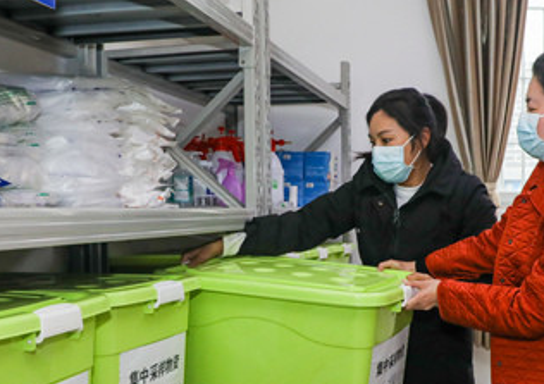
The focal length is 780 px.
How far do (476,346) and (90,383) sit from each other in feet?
9.00

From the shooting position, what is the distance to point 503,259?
175cm

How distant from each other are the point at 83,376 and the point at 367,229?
46.2 inches

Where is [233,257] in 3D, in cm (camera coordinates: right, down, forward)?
(-9, 16, 191)

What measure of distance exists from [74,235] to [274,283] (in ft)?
1.40

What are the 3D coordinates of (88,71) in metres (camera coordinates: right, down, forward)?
(-0.54, -0.35, 2.34)

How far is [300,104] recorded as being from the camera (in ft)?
12.0

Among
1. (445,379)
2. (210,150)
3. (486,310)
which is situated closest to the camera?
(486,310)

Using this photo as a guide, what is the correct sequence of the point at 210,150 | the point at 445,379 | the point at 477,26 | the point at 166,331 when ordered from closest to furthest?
the point at 166,331 < the point at 445,379 < the point at 210,150 < the point at 477,26

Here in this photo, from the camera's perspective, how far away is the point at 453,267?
200cm

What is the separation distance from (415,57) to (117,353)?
2896 mm

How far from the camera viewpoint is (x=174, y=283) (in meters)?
1.39

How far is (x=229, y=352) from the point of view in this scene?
152 centimetres

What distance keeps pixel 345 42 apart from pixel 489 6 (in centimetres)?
71

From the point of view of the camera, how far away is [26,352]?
1036mm

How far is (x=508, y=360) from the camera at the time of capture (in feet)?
5.55

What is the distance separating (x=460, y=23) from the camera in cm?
371

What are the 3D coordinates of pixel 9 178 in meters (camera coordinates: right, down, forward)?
(-0.44, -0.02, 1.36)

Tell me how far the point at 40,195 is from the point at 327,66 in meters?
2.66

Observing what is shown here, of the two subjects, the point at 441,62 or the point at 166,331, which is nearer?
the point at 166,331

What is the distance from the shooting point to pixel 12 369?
1.01m

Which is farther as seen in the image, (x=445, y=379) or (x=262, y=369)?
(x=445, y=379)

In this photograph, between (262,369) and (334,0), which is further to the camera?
(334,0)
